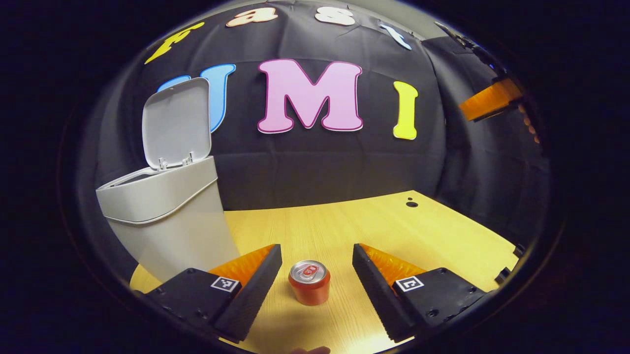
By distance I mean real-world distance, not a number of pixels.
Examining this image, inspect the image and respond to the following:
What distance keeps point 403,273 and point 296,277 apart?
0.479ft

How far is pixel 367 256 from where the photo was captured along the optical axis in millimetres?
111

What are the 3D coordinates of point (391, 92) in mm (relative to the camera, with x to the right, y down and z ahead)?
(304, -401, 478)

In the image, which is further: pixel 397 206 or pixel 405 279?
pixel 397 206

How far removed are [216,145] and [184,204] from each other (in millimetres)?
384

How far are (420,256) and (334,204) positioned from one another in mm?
411

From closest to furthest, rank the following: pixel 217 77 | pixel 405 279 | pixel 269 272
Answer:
pixel 405 279 → pixel 269 272 → pixel 217 77

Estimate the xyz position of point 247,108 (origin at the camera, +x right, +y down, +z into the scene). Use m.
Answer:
(-0.216, -0.266, 0.425)

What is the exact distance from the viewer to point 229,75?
352mm

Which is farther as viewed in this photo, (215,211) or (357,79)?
(357,79)

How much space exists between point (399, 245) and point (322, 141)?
1.468 ft

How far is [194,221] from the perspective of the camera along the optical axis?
0.167 m

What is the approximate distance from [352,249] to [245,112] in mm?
564

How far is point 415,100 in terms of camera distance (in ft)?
1.691

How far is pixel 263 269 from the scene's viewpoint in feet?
0.309

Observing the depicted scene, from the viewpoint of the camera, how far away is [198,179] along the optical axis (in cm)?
18.6

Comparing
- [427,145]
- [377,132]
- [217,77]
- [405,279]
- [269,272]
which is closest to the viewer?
[405,279]

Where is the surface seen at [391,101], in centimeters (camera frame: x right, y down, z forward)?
(30.1, -36.1, 49.2)

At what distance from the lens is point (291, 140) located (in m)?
0.504

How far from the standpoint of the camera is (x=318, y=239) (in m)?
0.432

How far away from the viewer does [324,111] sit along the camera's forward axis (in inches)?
18.55

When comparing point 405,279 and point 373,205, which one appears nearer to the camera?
point 405,279

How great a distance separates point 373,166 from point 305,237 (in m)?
0.406
